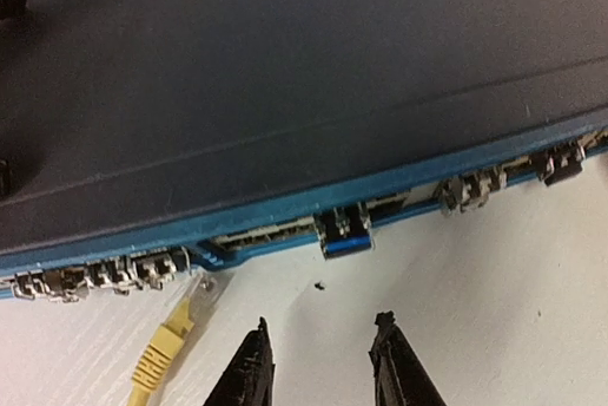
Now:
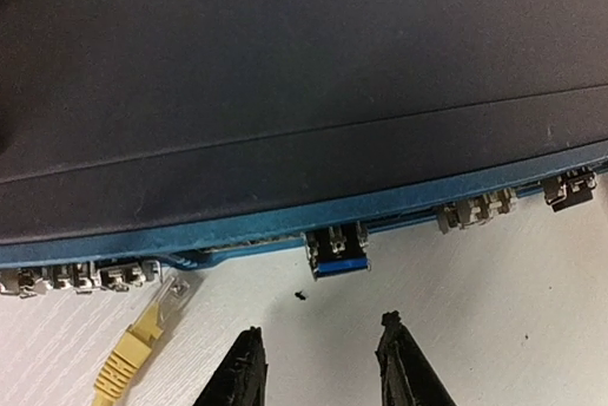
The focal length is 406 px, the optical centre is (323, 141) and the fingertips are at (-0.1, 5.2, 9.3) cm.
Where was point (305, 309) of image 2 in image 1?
[325, 299]
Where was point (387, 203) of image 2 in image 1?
[381, 184]
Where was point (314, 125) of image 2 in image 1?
[316, 123]
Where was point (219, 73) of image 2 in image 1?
[231, 87]
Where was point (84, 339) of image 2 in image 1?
[122, 340]
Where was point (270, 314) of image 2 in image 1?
[291, 305]
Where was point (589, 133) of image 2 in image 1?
[570, 108]
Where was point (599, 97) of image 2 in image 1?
[578, 75]
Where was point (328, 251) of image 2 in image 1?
[335, 233]
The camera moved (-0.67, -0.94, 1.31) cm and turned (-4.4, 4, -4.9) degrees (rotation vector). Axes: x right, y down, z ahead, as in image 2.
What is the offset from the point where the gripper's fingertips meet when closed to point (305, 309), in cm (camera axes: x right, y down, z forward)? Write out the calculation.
Same point in image 1: (325, 299)
Lens distortion: small
Without the rotation = (325, 299) rotated by (4.4, -4, 4.9) degrees = (285, 263)
Shift in y = 263 - 309 = -46 px
Pixels from centre = 263 - 141 = 122 px
Depth = (focal length * move down - pixels from centre * move ahead) / shift = (406 * (-0.94) - 122 * 1.31) / (-46) = (-381.64 - 159.82) / (-46) = -541.46 / (-46) = 11.8 cm
Right of the camera: about -0.6 cm
Down from the camera: about 5.2 cm
From the fingertips = (right, down, depth) - fingertips = (-0.6, 5.2, 11.8) - (-0.1, 5.2, 9.3) = (-0.5, 0.0, 2.5) cm
Between the fingers? no
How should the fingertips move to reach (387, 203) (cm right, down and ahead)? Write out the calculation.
Same point in image 1: (381, 184)
Lens distortion: small
Without the rotation = (381, 184) rotated by (4.4, -4, 4.9) degrees = (350, 156)
Shift in y = 156 - 203 = -47 px
Pixels from centre = 156 - 141 = 15 px
Depth = (focal length * move down - pixels from centre * move ahead) / shift = (406 * (-0.94) - 15 * 1.31) / (-47) = (-381.64 - 19.65) / (-47) = -401.29 / (-47) = 8.5 cm
Right of the camera = (x - centre x) * depth / focal length = (387 - 323) * 8.5 / 406 = 1.3 cm
Down from the camera = (y - centre y) * depth / focal length = (203 - 141) * 8.5 / 406 = 1.3 cm
From the fingertips = (right, down, depth) - fingertips = (1.3, 1.3, 8.5) - (-0.1, 5.2, 9.3) = (1.4, -3.9, -0.8) cm
Between the fingers? no
